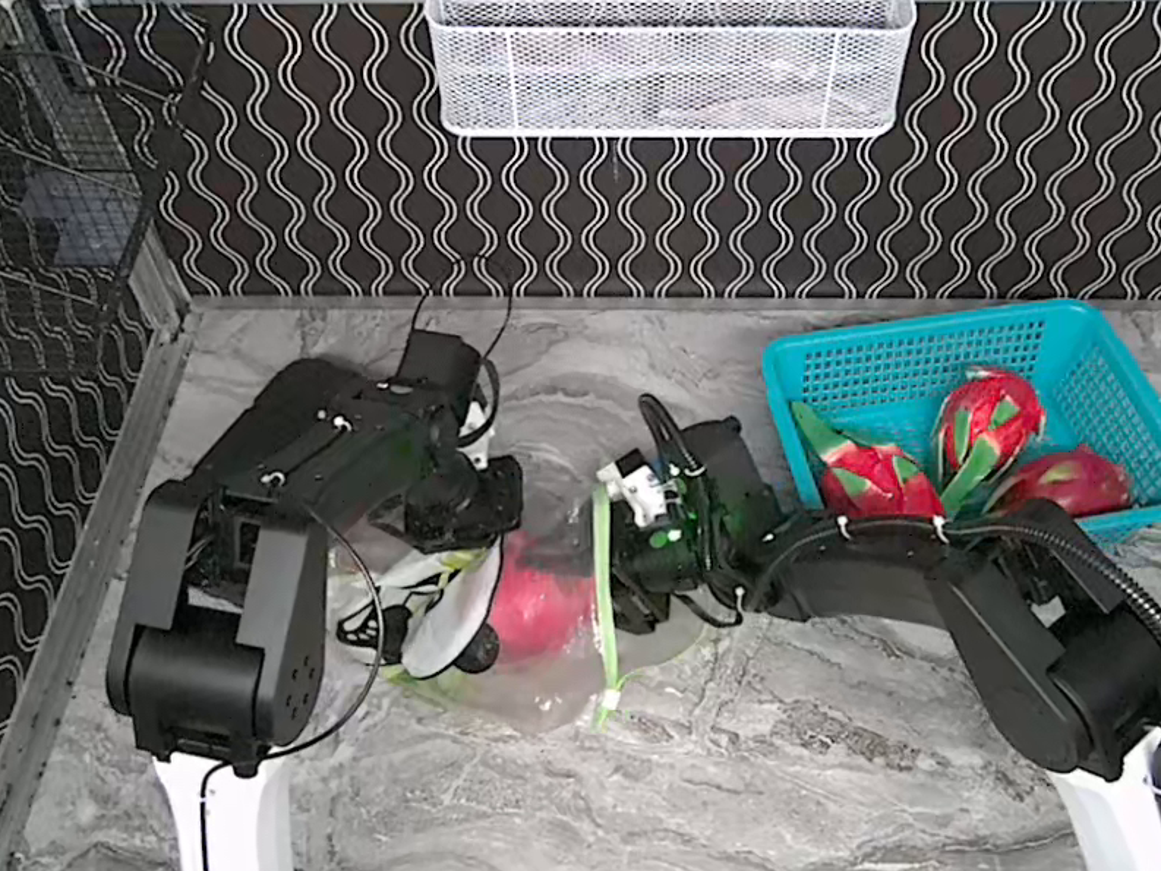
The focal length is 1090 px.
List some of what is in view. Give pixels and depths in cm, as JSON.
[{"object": "black wire basket", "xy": [31, 191], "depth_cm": 92.7}]
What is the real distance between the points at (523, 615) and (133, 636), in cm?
37.0
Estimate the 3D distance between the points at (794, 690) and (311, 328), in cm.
65.8
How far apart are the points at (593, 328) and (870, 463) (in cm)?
37.6
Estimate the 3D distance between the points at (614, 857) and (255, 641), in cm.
42.8
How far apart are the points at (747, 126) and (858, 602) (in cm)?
43.6
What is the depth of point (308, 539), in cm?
55.1
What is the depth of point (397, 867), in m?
0.854
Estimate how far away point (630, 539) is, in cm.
90.4
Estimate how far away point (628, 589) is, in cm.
89.0
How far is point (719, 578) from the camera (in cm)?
82.1
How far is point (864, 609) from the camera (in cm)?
70.5
